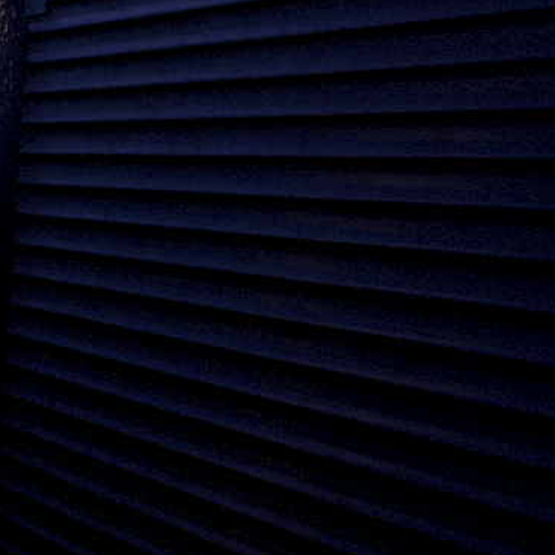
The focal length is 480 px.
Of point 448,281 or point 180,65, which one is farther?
point 180,65

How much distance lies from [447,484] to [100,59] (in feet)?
6.41

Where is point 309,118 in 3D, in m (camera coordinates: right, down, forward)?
(0.11, -0.53, 1.54)

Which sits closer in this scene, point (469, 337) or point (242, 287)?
point (469, 337)

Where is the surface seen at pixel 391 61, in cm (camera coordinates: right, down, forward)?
(35, -67, 142)

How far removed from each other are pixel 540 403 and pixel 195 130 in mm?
1371

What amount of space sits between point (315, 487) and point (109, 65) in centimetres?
174

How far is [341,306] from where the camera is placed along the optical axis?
1.56 m

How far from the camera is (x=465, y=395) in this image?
144 cm

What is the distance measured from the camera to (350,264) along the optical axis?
153 centimetres

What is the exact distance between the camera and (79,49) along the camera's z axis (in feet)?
6.27

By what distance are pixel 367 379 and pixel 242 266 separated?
0.55 metres

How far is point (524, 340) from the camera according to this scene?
1.36 m

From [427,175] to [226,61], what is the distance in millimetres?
815

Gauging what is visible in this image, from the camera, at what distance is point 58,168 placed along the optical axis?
6.59 feet

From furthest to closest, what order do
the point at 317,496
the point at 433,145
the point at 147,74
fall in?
1. the point at 147,74
2. the point at 317,496
3. the point at 433,145

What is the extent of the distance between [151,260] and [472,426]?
1.20 meters

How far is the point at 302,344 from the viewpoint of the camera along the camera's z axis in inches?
63.9

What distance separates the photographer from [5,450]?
2.26 m

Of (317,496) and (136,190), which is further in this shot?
(136,190)

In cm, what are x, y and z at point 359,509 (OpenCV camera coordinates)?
(25, 69, 159)

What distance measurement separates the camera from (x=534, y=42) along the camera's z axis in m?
1.26

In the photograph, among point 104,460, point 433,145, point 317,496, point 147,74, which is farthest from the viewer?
point 104,460
